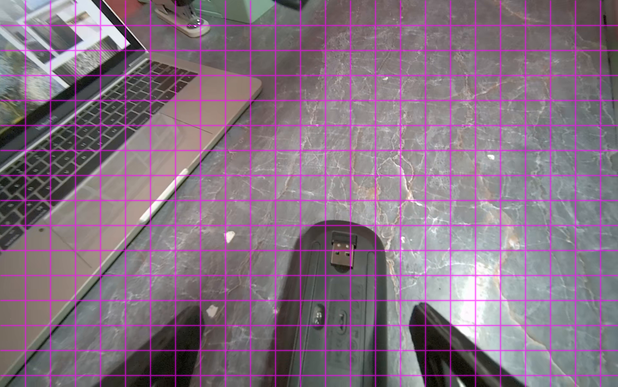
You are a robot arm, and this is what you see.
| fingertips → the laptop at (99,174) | 23.9 cm |
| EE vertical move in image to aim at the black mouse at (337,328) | down |
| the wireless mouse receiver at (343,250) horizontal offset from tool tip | right 2.1 cm |
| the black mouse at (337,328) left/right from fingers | right 1.5 cm |
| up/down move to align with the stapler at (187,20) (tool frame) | up 16.0 cm |
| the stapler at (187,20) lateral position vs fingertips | left 19.2 cm |
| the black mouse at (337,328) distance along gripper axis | 0.6 cm |
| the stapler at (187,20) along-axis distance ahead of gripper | 36.6 cm |
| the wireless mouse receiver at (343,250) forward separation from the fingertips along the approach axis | 3.7 cm |
